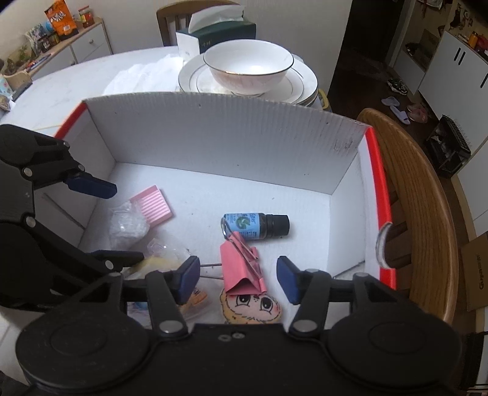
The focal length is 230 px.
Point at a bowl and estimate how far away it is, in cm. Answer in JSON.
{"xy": [244, 66], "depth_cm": 27.6}
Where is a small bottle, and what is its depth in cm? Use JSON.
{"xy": [253, 226], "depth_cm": 20.2}
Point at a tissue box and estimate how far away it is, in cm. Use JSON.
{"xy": [192, 44], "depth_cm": 33.7}
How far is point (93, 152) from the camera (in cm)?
21.7
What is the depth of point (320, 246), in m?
0.219
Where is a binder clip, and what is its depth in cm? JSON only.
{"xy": [243, 277], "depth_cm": 16.0}
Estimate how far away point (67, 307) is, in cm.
5.2
